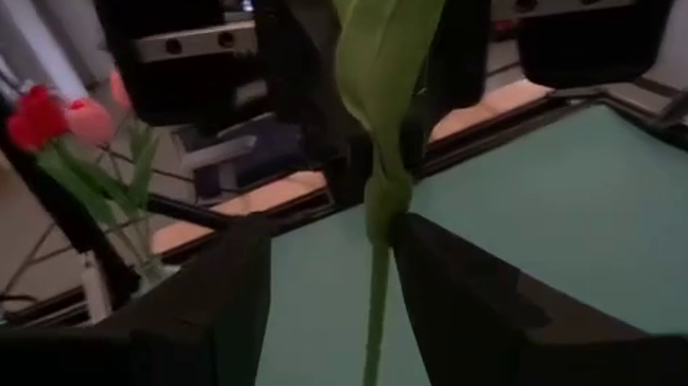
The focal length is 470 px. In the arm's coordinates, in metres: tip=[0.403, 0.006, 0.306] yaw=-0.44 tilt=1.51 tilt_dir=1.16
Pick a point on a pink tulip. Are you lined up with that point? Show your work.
Pink tulip: at (90, 120)
Where the gripper would land, going straight down: below the image
Gap right in the image ~ -0.204 m
Gap up in the image ~ 0.282 m
Image right, in the arm's axes = (cos(yaw), sin(yaw)) = (cos(-0.44), sin(-0.44)) = (0.905, -0.426)
Image up, in the arm's axes = (-sin(yaw), cos(yaw)) = (0.426, 0.905)
Move = gap right * image right + gap up * image up = -0.204 * (0.905, -0.426) + 0.282 * (0.426, 0.905) = (-0.064, 0.342) m
New position = tip + move = (0.403, 0.006) + (-0.064, 0.342) = (0.339, 0.348) m
Distance to move = sqrt((-0.064)**2 + 0.342**2) = 0.348 m
Lined up (within 0.02 m)? 0.348 >= 0.02, so no
